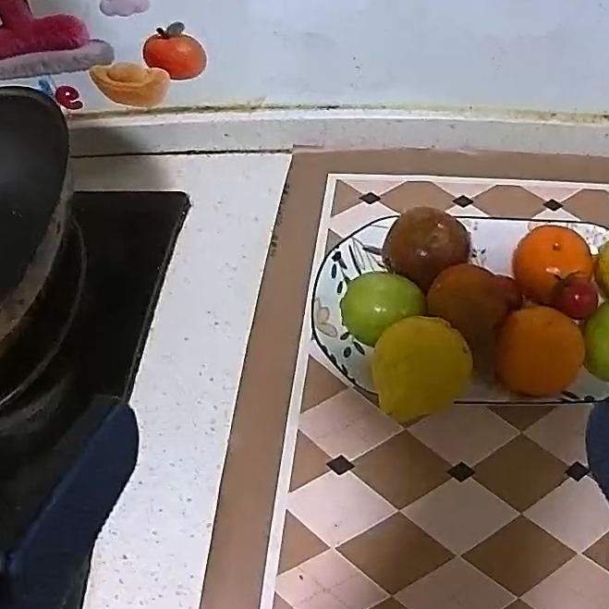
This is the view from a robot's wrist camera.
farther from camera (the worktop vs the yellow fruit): the worktop
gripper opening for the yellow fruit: 63 mm
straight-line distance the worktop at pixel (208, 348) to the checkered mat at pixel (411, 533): 211 mm
